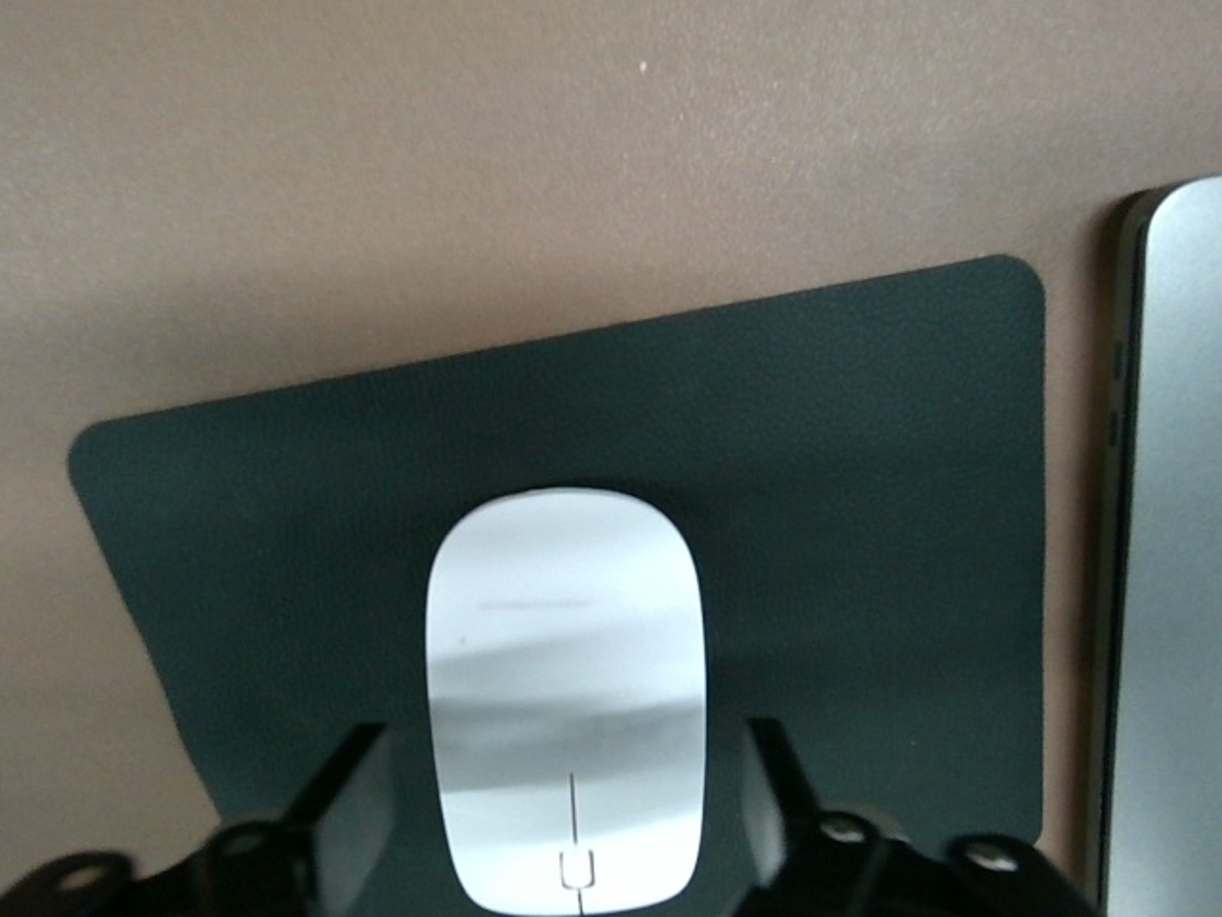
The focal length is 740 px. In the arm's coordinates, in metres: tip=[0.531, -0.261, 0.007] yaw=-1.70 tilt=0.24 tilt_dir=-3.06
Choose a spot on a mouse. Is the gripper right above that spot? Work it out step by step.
Mouse: at (562, 606)
Spot straight below the gripper: (570, 746)
Gap right in the image ≈ 0.000 m
Gap up in the image ≈ 0.036 m
Image right, in the arm's axes = (cos(yaw), sin(yaw)) = (cos(-1.70), sin(-1.70)) = (-0.129, -0.992)
Image up, in the arm's axes = (-sin(yaw), cos(yaw)) = (0.992, -0.129)
Move = gap right × image right + gap up × image up = 0.000 × (-0.129, -0.992) + 0.036 × (0.992, -0.129) = (0.036, -0.005) m
Goal = tip + move = (0.531, -0.261) + (0.036, -0.005) = (0.567, -0.266) m
Length of the move = √(0.036² + (-0.005)²) = 0.036 m
Lined up (within 0.02 m)? 0.036 ≥ 0.02, so no
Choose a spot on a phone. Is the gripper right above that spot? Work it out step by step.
Phone: at (1156, 797)
Spot straight below the gripper: (570, 746)
Gap right in the image ≈ 0.149 m
Gap up in the image ≈ -0.032 m
Image right, in the arm's axes = (cos(yaw), sin(yaw)) = (cos(-1.70), sin(-1.70)) = (-0.129, -0.992)
Image up, in the arm's axes = (-sin(yaw), cos(yaw)) = (0.992, -0.129)
Move = gap right × image right + gap up × image up = 0.149 × (-0.129, -0.992) + (-0.032) × (0.992, -0.129) = (-0.051, -0.144) m
Goal = tip + move = (0.531, -0.261) + (-0.051, -0.144) = (0.480, -0.405) m
Length of the move = √((-0.051)² + (-0.144)²) = 0.153 m
Lined up (within 0.02 m)? 0.153 ≥ 0.02, so no
